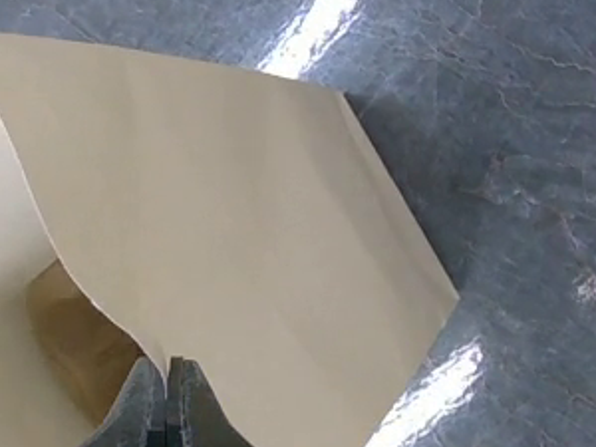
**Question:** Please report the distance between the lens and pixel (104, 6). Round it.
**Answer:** 41 cm

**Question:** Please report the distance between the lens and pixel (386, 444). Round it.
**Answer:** 39 cm

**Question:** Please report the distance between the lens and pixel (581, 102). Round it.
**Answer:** 35 cm

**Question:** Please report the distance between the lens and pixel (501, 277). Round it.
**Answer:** 37 cm

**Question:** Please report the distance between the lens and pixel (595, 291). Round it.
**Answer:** 36 cm

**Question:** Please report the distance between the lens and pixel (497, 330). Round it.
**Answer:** 37 cm

